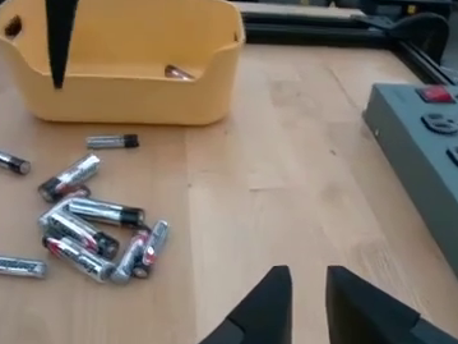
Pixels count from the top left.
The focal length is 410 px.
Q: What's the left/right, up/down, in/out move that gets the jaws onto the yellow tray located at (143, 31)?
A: Left by 142 millimetres, up by 82 millimetres, forward by 370 millimetres
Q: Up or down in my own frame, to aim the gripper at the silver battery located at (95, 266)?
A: Down
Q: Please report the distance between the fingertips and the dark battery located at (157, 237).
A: 176 millimetres
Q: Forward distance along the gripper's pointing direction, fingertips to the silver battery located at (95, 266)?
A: 118 millimetres
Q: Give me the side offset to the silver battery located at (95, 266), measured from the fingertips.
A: Left by 113 millimetres
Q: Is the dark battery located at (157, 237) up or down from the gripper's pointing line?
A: Down
